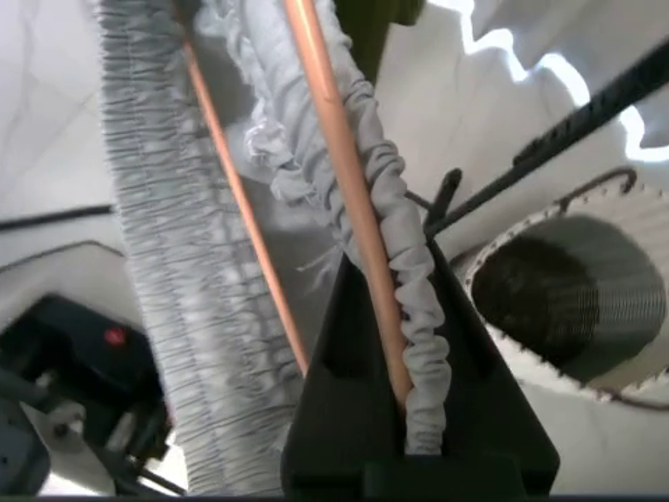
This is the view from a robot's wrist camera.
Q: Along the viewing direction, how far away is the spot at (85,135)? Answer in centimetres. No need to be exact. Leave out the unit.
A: 107
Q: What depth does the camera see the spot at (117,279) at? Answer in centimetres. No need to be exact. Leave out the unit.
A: 79
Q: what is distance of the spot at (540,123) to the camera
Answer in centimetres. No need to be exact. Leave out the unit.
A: 130
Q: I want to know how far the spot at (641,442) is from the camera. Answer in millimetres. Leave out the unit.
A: 1123
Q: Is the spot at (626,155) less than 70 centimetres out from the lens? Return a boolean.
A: False
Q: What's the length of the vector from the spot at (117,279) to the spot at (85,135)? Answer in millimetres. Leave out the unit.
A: 474
